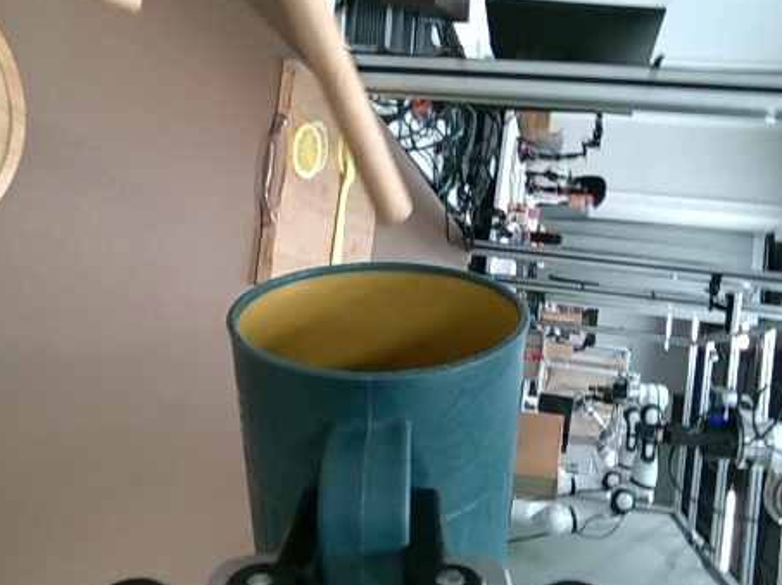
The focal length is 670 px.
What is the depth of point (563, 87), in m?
0.741
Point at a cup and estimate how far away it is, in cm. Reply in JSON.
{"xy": [408, 342], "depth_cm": 19.8}
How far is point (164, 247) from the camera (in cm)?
53.5
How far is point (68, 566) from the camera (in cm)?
46.4
